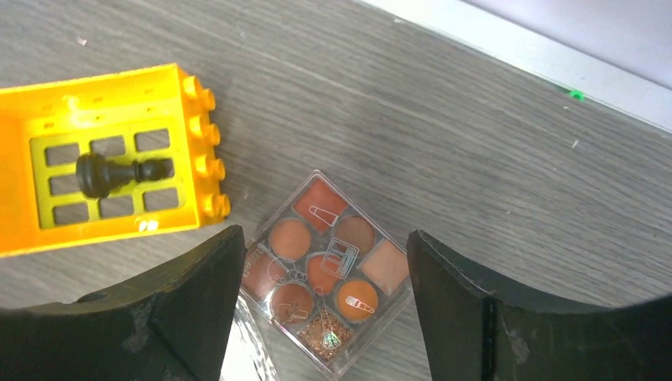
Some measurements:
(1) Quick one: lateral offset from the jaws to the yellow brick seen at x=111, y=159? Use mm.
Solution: 101 mm left
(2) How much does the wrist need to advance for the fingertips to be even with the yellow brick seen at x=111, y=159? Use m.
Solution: Approximately 0.034 m
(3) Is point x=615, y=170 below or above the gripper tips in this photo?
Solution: Above
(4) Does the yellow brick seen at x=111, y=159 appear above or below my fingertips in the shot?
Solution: Above
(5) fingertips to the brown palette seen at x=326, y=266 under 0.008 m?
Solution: Nope
